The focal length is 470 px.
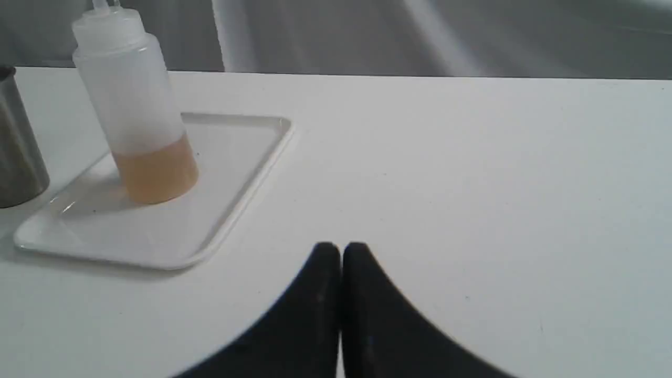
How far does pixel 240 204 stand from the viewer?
0.436 m

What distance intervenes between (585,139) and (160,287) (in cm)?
44.9

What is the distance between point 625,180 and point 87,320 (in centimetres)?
47.5

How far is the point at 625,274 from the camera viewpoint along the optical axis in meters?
0.350

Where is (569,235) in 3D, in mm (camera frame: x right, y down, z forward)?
(191, 47, 387)

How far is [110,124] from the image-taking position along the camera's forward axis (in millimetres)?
395

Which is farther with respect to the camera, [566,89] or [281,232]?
[566,89]

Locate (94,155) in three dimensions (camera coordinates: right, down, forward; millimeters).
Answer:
(-273, -25, 533)

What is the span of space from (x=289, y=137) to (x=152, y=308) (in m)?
0.257

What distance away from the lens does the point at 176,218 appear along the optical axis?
0.428m

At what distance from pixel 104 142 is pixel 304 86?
0.273m

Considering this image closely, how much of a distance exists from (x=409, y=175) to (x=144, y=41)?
0.879ft

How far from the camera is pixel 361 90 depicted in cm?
65.8

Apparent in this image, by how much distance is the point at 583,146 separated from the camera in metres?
0.500

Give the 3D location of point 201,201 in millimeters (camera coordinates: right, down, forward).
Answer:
(-129, 23, 449)

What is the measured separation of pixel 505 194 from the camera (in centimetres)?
43.6

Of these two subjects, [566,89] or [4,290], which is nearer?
[4,290]

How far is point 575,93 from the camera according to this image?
23.55 inches

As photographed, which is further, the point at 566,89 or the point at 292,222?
the point at 566,89

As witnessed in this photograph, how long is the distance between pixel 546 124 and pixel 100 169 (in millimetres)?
495

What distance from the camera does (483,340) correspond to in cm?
30.4
